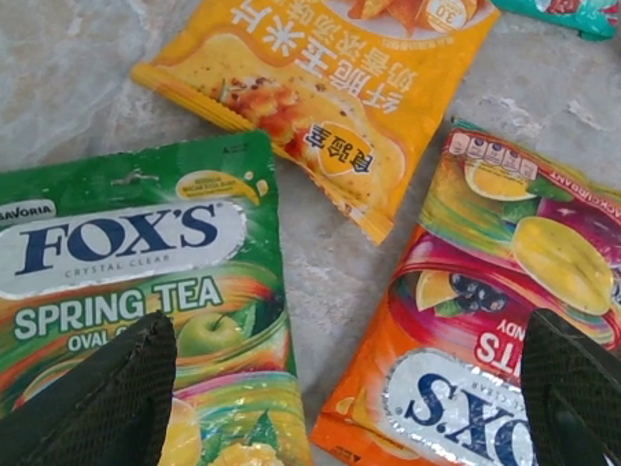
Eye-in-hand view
In the camera's view, which way would the yellow chip packet seen at (335, 36) need to slide to line up with the green packet seen at (63, 252): left or right?

Left

From the camera's view, which way should the yellow chip packet seen at (335, 36) be slid if it is meant to get closer to the green packet seen at (63, 252) sideways: right or left?

Left

Calling sorted(objects, key=lambda o: o.y) on pixel coordinates with y pointing down, which is first, the green packet seen at (63, 252) or the yellow chip packet seen at (335, 36)?

The yellow chip packet

